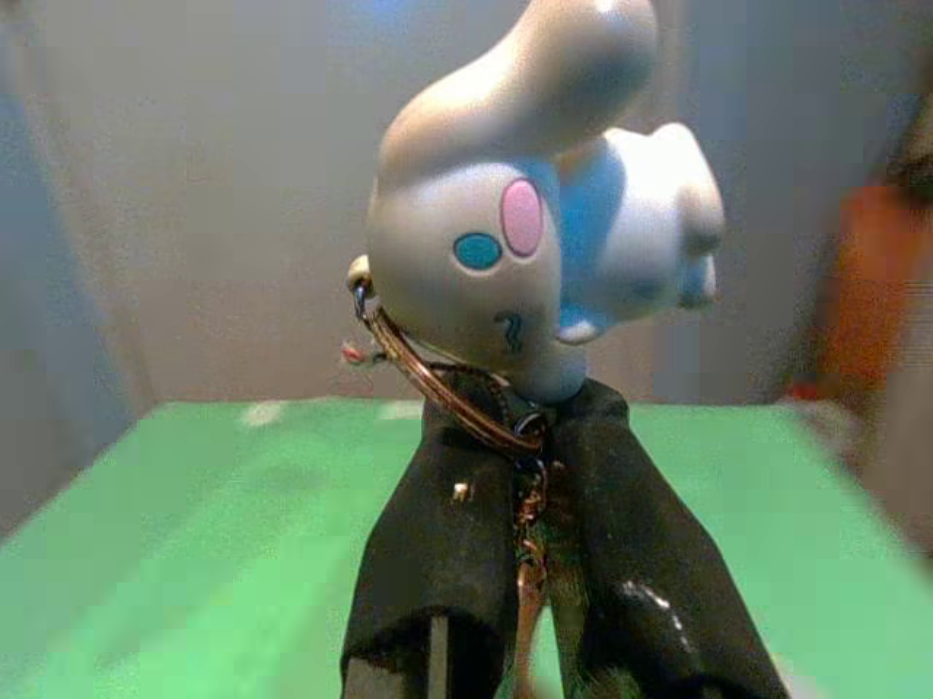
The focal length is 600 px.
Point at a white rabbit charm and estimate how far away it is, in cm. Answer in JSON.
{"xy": [531, 203], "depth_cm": 7.2}
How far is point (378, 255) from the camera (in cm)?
7.5
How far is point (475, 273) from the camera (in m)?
0.071
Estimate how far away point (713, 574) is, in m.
0.064
